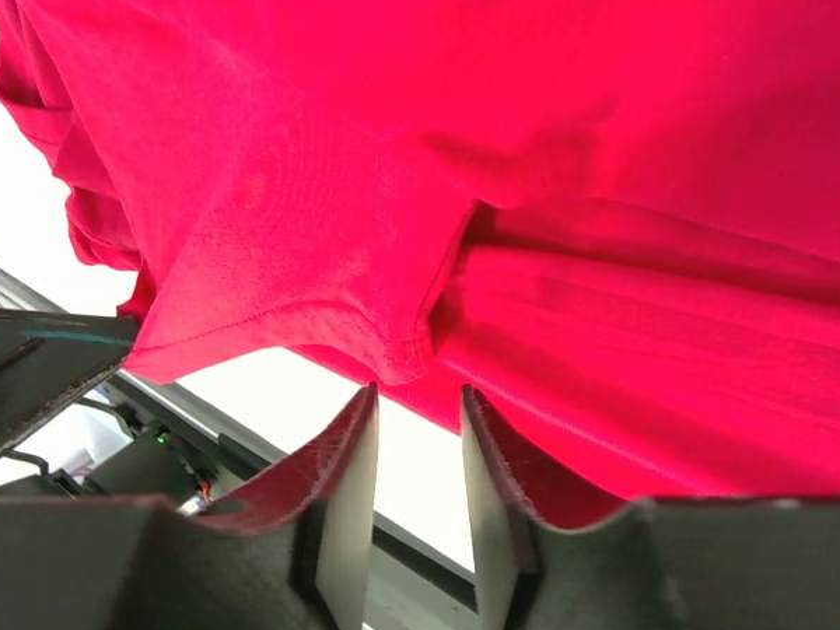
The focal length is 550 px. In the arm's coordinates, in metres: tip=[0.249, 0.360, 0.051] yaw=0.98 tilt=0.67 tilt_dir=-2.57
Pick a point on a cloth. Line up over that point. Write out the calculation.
Cloth: pixel (585, 203)
Spot straight below the gripper: (482, 338)
Offset right in the picture: about 0.025 m
Offset up in the picture: about 0.052 m
Picture right, in the arm's axes = (cos(yaw), sin(yaw)) = (cos(0.98), sin(0.98)) = (0.557, 0.830)
Picture up, in the arm's axes = (-sin(yaw), cos(yaw)) = (-0.830, 0.557)
Move = offset right * picture right + offset up * picture up = 0.025 * (0.557, 0.830) + 0.052 * (-0.830, 0.557) = (-0.029, 0.050) m
Target = tip + move = (0.249, 0.360) + (-0.029, 0.050) = (0.220, 0.410) m
Distance to move = sqrt((-0.029)^2 + 0.050^2) = 0.058 m
Lined up before the move (within 0.02 m)? 0.058 >= 0.02, so no
